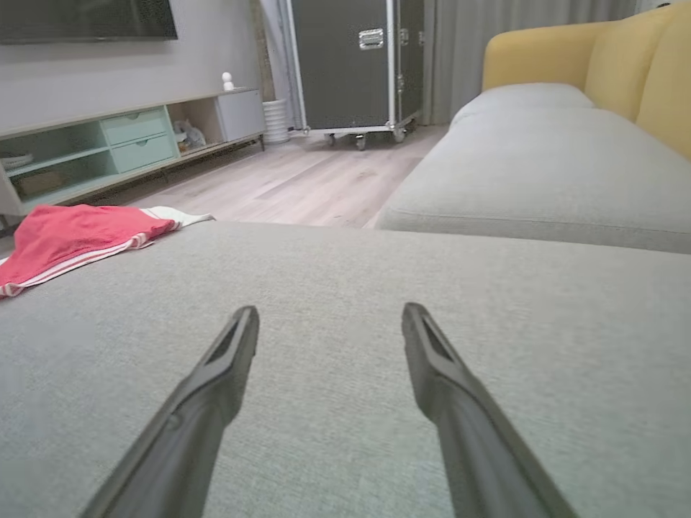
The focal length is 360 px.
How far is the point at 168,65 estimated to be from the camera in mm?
2591

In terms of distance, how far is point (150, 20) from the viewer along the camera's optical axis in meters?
2.317

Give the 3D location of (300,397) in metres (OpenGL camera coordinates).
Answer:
(-0.028, -0.085, -0.211)

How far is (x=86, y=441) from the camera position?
20.0 cm

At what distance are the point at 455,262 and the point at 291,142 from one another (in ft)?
10.839

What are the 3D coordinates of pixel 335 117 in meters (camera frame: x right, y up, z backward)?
(-0.082, 1.050, -2.730)

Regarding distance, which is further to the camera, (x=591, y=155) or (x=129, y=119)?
(x=129, y=119)

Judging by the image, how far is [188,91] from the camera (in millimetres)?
2775

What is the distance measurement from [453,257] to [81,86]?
2.598m

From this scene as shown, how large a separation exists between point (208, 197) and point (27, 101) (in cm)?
105.4

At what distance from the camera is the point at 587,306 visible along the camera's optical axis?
26.8 centimetres

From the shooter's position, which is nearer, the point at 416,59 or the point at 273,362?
the point at 273,362

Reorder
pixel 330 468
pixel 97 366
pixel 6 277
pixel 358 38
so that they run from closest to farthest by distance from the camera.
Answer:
pixel 330 468, pixel 97 366, pixel 6 277, pixel 358 38

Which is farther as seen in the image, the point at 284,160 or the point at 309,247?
the point at 284,160

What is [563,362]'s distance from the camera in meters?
0.219

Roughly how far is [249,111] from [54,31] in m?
1.327

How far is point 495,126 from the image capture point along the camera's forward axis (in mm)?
1074

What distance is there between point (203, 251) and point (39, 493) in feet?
0.933

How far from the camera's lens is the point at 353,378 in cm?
22.1

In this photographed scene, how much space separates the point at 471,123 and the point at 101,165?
198.1 cm

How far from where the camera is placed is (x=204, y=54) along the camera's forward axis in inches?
113.37

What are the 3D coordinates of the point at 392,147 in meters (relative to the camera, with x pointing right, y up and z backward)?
(0.350, 0.838, -2.769)

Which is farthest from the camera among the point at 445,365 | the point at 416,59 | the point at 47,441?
the point at 416,59
